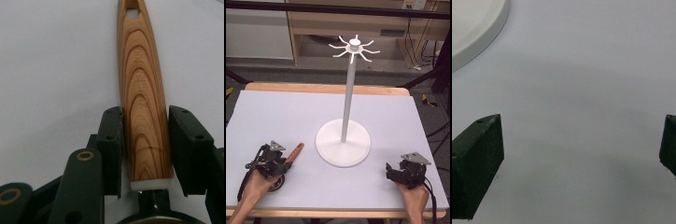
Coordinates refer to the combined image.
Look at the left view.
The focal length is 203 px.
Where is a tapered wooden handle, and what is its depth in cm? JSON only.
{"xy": [139, 70], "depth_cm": 9.9}
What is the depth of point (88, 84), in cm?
12.3
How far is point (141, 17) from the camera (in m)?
0.113
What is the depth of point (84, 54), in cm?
12.9
